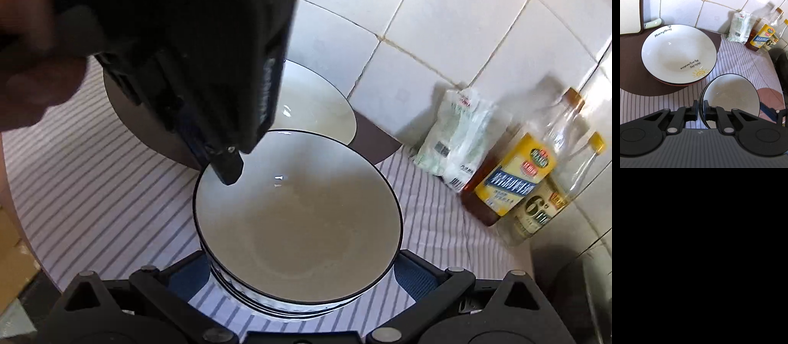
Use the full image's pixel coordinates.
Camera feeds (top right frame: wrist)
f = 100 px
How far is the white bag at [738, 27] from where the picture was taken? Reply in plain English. Depth: 0.312m.
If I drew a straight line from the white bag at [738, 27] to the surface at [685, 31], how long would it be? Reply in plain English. Around 0.211m.
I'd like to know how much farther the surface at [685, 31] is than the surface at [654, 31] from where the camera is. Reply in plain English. 0.044m.
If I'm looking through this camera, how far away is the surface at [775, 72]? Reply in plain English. I'd say 0.419m.
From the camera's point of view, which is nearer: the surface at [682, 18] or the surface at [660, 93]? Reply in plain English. The surface at [660, 93] is closer to the camera.
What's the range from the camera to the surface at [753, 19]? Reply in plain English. Somewhere near 0.304m.
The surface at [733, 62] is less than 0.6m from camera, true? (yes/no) yes
